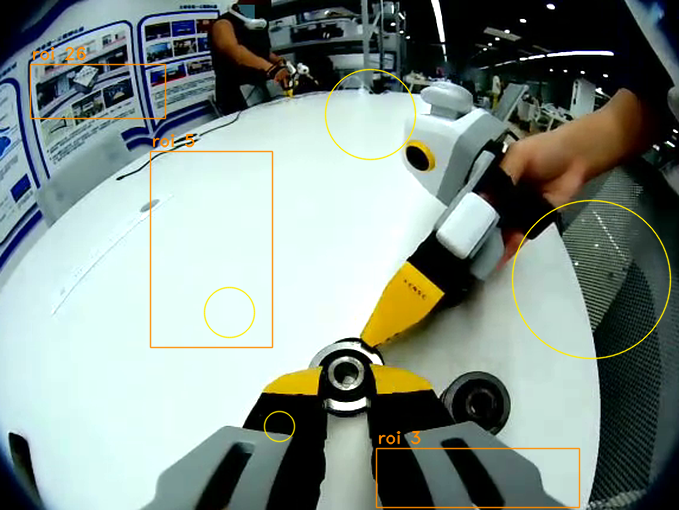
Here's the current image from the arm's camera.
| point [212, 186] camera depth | 0.355 m |
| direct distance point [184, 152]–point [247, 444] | 0.746 m |
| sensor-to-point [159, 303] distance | 0.184 m |
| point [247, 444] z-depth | 0.053 m |
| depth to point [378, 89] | 1.230 m |
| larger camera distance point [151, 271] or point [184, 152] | Point [184, 152] |
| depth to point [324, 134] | 0.518 m |
